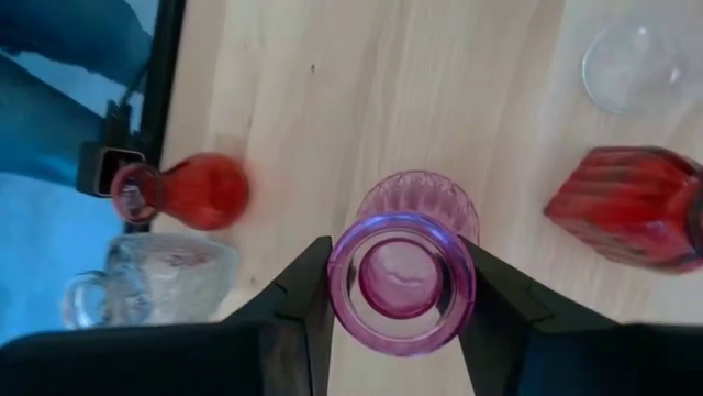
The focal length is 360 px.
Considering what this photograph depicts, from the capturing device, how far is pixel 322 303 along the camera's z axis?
0.08 meters

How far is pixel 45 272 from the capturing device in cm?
135.5

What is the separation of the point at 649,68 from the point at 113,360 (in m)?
0.28

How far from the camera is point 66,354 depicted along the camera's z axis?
36 millimetres

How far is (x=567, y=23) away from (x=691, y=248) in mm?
166

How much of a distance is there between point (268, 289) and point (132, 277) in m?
0.22

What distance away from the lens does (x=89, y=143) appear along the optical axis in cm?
30.9

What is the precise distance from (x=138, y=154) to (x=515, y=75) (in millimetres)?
330

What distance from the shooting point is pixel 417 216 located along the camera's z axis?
82 millimetres

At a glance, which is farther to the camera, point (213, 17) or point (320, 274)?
point (213, 17)

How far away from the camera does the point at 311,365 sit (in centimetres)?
6.8

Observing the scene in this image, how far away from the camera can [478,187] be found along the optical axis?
239mm

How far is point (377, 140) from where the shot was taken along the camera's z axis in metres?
0.28

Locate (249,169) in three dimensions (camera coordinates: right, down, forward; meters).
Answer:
(-0.092, -0.024, 0.327)

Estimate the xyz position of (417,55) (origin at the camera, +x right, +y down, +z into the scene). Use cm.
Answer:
(4.8, -9.8, 24.8)

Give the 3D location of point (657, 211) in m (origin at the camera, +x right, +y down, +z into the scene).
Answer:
(0.117, 0.006, 0.134)

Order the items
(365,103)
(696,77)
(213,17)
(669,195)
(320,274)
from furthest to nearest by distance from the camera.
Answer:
(213,17)
(365,103)
(696,77)
(669,195)
(320,274)

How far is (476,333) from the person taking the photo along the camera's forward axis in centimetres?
7.8

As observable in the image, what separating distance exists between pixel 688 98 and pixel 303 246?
0.28m

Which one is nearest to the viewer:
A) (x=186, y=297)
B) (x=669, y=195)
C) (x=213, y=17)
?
(x=669, y=195)

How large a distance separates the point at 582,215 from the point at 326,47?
231mm

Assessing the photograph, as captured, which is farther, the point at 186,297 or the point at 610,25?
the point at 186,297

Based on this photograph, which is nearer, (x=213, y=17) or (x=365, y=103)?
(x=365, y=103)
